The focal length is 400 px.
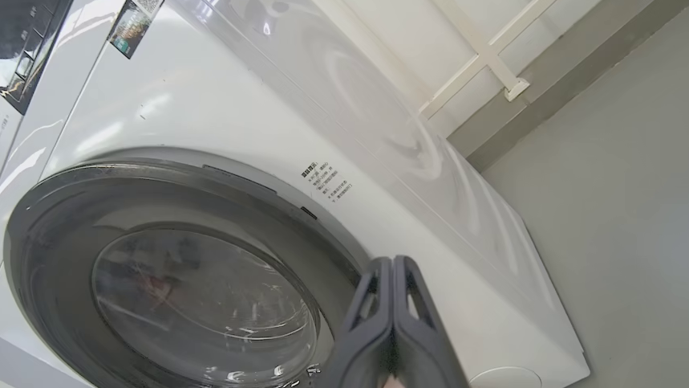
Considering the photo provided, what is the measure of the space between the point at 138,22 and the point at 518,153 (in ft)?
3.220

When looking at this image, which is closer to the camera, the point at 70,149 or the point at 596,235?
the point at 70,149

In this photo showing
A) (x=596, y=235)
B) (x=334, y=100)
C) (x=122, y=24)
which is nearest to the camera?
(x=122, y=24)

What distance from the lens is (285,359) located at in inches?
22.30

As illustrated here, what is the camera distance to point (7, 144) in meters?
0.417

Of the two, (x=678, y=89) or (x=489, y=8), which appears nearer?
(x=678, y=89)

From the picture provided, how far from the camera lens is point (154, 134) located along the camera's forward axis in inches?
15.49

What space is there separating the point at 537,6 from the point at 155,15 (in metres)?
1.047

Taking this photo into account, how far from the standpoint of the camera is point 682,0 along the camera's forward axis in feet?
2.938

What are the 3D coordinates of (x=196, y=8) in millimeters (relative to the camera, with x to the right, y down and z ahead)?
(-123, -152, 355)

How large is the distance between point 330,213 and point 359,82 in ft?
0.870

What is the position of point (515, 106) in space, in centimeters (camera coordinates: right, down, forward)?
(47.8, -24.7, 111.8)

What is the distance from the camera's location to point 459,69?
1.222 m

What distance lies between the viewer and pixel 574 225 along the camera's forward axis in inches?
28.53

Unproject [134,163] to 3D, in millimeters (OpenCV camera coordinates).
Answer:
(-186, -26, 370)

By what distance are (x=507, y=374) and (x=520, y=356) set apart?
0.038 m

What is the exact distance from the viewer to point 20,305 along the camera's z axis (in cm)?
47.4

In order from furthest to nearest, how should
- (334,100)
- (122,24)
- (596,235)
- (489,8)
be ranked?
(489,8), (596,235), (334,100), (122,24)

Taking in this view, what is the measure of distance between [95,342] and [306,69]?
443 millimetres

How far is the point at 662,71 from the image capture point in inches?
32.46

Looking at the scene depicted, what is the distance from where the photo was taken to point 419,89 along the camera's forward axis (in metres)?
1.270

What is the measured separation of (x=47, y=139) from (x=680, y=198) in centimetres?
83.5

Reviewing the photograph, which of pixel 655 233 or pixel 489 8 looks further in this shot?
pixel 489 8
